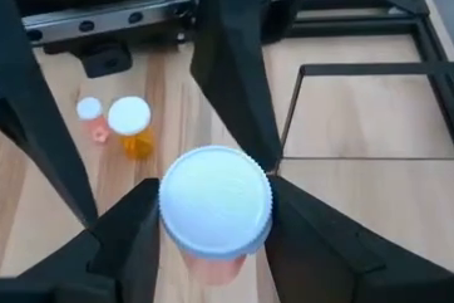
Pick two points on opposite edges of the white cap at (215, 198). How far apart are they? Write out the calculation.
Real size ≈ 2.5 cm
Edge pixels: (215, 146), (215, 257)
Apparent size = 257 - 146 = 111 px
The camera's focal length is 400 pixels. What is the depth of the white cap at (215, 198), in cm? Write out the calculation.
Distance from the camera = focal length · real size / apparent size = 400 · 2.5 / 111 = 9.0 cm
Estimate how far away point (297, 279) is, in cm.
7.8
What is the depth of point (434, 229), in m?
0.350
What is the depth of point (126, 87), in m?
0.542
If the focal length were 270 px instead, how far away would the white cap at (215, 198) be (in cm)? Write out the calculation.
Distance from the camera = focal length · real size / apparent size = 270 · 2.5 / 111 = 6.1 cm
